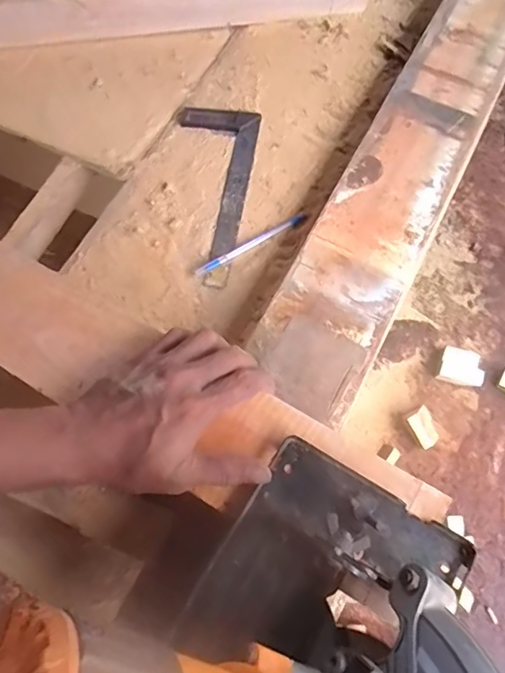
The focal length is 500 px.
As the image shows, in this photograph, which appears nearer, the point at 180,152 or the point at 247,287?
the point at 247,287

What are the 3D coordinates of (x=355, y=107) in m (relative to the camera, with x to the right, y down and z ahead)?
(0.135, -0.301, 0.656)

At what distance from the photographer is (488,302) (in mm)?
1394

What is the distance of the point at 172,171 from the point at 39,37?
290mm

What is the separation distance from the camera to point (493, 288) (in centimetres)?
141.5

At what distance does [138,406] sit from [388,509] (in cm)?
17.9

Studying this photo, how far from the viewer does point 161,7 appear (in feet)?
2.243

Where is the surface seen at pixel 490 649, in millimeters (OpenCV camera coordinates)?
(541, 711, 1134)

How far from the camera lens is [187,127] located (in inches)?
25.77

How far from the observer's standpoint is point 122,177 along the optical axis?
0.641 metres

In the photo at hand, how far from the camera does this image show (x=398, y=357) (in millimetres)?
1370

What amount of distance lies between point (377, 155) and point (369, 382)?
32.21 inches

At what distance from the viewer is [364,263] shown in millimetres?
541

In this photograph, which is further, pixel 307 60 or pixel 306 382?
pixel 307 60

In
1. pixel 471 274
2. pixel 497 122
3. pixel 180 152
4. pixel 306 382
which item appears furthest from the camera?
pixel 497 122

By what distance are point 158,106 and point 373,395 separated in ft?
2.935

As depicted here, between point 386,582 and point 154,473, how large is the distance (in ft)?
0.519

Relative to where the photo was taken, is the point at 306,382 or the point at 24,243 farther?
the point at 24,243

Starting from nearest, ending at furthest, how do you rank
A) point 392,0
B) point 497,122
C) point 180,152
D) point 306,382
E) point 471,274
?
point 306,382 → point 180,152 → point 392,0 → point 471,274 → point 497,122

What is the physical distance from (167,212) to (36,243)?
0.569 feet

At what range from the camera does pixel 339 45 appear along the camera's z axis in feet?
2.294

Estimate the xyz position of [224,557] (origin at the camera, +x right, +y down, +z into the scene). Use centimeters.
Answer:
(-1.9, 14.5, 32.8)

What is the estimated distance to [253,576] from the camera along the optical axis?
1.062 feet
